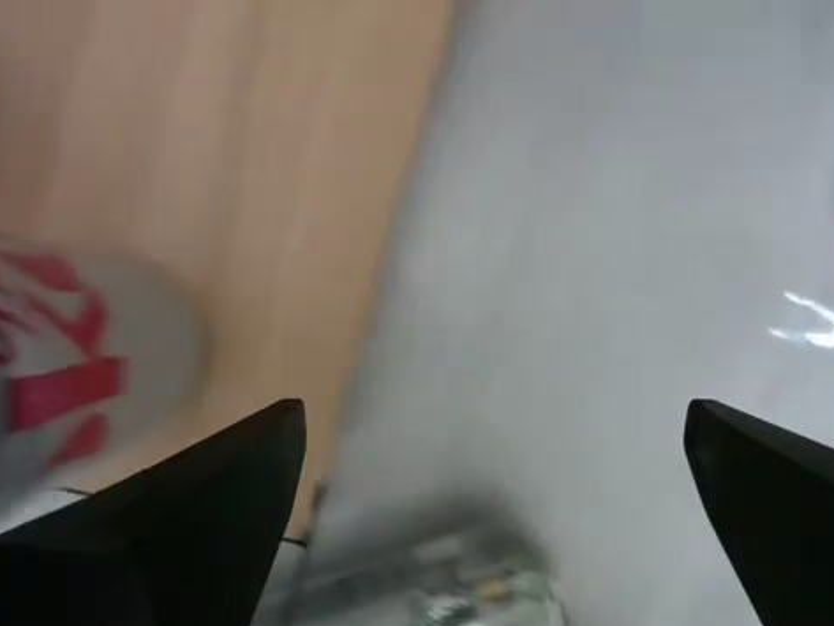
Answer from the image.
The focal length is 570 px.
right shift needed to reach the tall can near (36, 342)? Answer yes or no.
No.

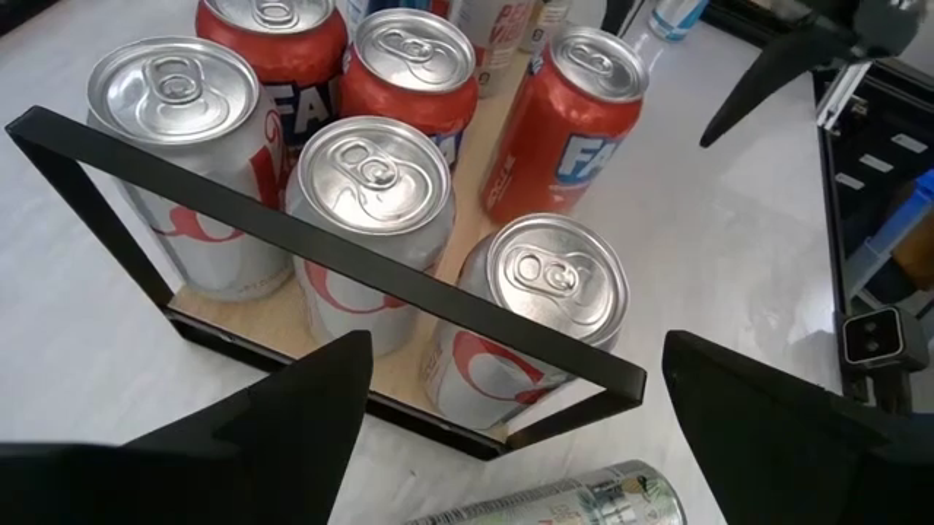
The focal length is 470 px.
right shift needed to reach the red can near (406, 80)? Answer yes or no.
No.

